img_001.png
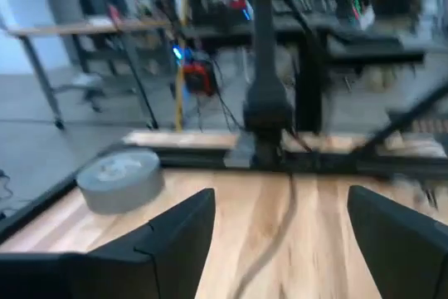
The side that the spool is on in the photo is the left.
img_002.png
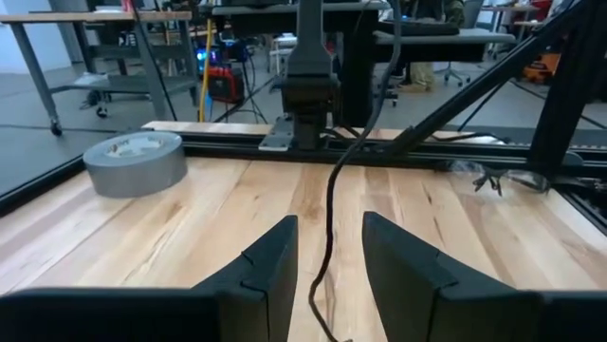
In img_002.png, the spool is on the left.
